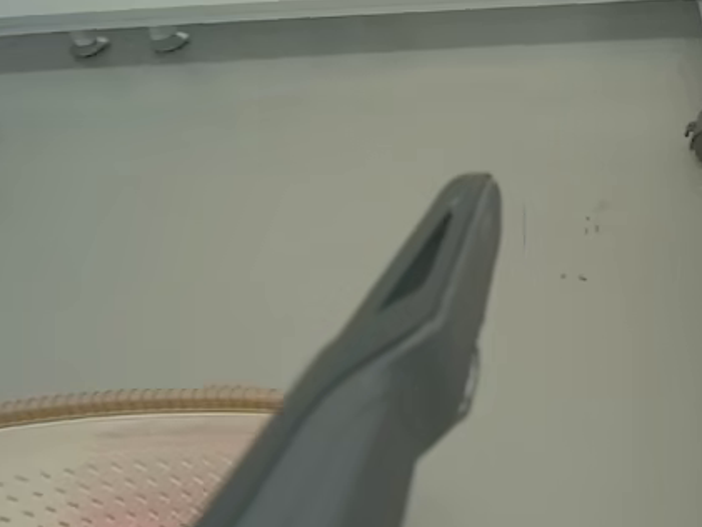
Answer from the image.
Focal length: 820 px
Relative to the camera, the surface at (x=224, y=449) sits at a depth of 0.48 m.
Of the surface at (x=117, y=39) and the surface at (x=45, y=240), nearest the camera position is the surface at (x=45, y=240).
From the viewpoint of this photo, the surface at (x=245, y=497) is 0.08 m away.
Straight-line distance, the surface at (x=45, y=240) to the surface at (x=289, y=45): 0.30 m.
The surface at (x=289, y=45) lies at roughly 0.92 m from the camera.
